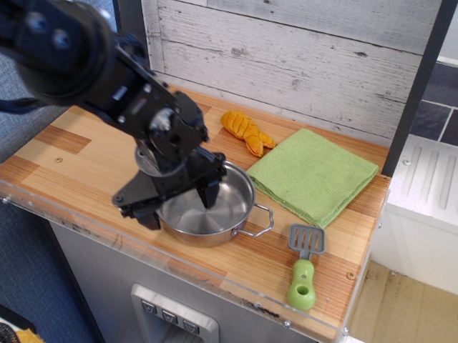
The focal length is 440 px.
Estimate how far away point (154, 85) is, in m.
0.237
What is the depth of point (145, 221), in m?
0.386
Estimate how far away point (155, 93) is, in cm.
24.1
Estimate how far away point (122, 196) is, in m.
0.363
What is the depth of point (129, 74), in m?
0.224
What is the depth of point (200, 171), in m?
0.372
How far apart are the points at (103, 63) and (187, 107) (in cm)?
11.6
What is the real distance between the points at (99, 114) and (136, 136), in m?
0.034
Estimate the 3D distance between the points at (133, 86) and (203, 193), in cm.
18.3
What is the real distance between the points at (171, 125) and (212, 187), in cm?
12.6
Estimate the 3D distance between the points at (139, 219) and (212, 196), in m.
0.070
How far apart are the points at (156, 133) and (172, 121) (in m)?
0.014
